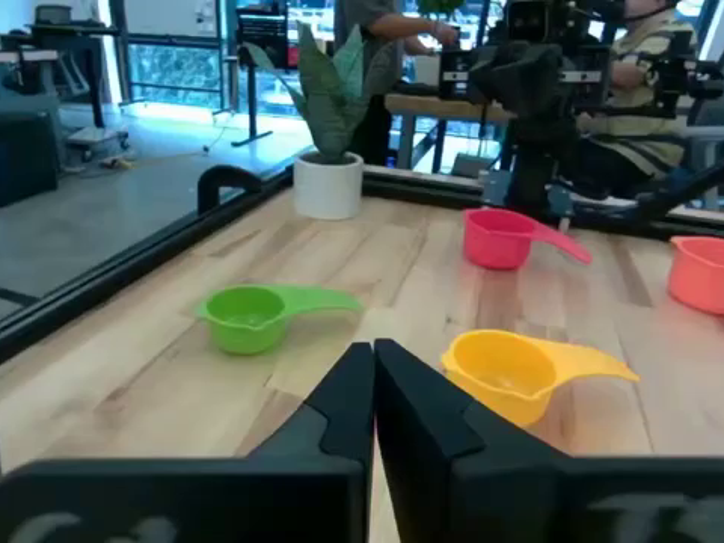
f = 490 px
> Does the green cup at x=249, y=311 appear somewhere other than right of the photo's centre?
yes
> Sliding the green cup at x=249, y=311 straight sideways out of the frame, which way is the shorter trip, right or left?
left
